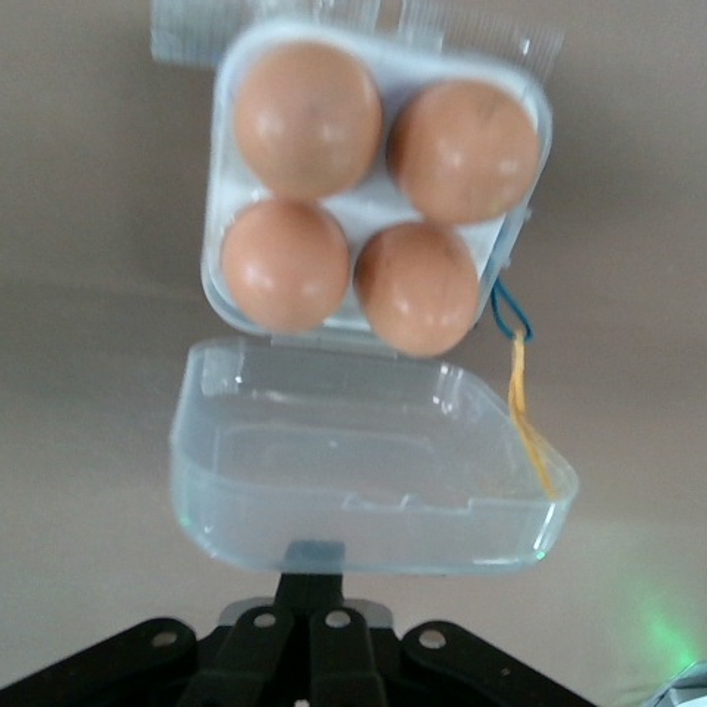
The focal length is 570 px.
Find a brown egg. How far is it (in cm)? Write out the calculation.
Location: (461, 143)
Endpoints: (389, 151), (538, 151)
Size in pixels = 538 − 389 = 149 px
Actual size ≈ 4.3 cm
Depth = focal length × actual size ÷ size in pixels = 570 × 4.3 ÷ 149 = 16.4 cm
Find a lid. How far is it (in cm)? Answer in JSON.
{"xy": [321, 460], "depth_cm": 20.2}
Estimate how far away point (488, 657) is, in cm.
10.4
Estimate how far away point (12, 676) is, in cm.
40.6
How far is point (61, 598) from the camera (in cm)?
35.2
